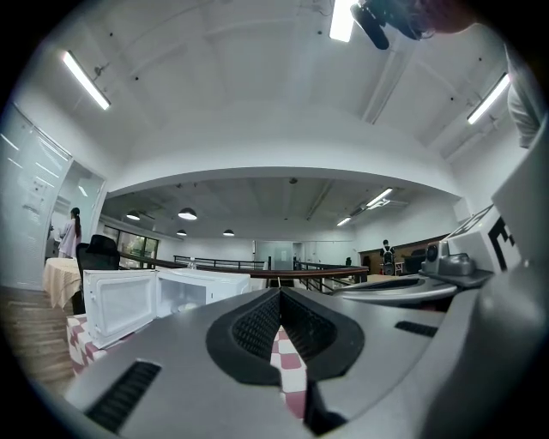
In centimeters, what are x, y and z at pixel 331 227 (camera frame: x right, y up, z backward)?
(253.4, -25.6, -561.0)

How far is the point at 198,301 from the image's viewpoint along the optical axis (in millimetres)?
655

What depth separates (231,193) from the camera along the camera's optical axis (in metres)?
4.015

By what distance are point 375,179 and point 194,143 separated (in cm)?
271.1

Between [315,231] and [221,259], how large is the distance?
4394 millimetres

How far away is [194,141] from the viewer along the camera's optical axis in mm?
1646

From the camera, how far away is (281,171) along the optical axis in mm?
1500

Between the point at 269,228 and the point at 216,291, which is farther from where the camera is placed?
the point at 269,228

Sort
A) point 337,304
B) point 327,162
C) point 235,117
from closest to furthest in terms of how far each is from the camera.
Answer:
point 337,304, point 327,162, point 235,117

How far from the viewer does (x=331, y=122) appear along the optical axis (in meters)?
1.627

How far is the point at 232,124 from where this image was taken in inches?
65.48

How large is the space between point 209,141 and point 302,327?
7.330 ft

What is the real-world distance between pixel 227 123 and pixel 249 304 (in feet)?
7.871

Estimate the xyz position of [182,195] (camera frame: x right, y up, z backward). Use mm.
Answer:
(-3174, 920, -3800)

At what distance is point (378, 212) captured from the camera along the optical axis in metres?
4.572

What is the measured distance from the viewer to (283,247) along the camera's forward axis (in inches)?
238.95

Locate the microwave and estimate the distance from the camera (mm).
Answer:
[185, 291], 655 mm

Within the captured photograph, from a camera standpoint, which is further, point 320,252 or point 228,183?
point 320,252
